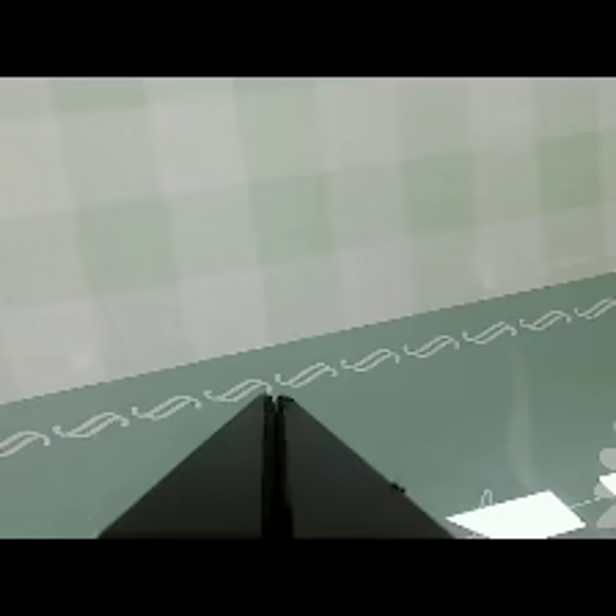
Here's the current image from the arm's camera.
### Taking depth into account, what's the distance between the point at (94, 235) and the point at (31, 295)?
approx. 38 mm

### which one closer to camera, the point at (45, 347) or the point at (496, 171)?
the point at (45, 347)

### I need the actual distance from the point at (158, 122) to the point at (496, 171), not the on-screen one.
approx. 173 mm

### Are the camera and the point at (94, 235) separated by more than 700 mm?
no

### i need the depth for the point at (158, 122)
approx. 289 mm

